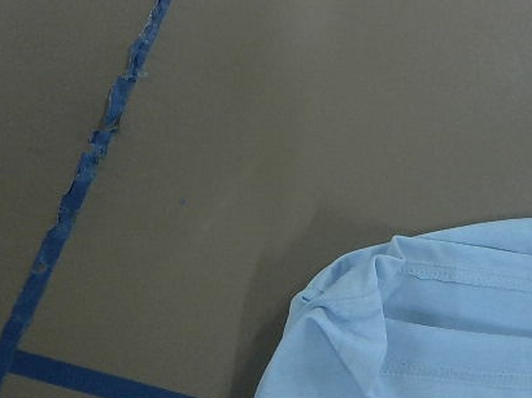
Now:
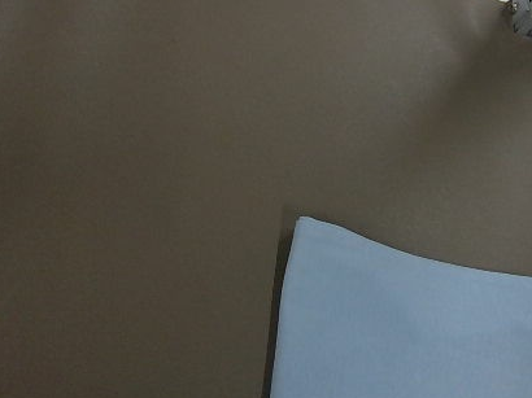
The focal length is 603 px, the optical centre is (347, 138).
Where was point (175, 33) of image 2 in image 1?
out of view
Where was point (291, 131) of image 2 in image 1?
[511, 43]
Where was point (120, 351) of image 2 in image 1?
[346, 237]
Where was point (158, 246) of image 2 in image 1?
[382, 143]
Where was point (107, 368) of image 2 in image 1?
[335, 250]
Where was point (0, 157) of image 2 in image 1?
[240, 44]
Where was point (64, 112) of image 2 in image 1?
[296, 6]
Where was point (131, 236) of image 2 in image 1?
[357, 130]
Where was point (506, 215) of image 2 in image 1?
out of view
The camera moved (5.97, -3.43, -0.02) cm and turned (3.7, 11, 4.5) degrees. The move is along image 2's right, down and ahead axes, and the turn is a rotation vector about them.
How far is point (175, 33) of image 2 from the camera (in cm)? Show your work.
Match in image 1: out of view, so can't triangulate
Depth by eye: about 38.9 cm
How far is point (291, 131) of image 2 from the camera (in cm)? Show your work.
Match in image 1: (511, 43)
Lens distortion: small
With the camera's turn undone = (511, 43) rotated by (-3.7, -11, -4.5) degrees = (385, 77)
Disparity in x = 385 - 291 = 94 px
Pixels from centre = 385 - 347 = 38 px
Depth = (focal length * move right - pixels from centre * move ahead) / disparity = (603 * 5.97 - 38 * (-0.02)) / 94 = (3599.91 - (-0.76)) / 94 = 3600.67 / 94 = 38.3 cm
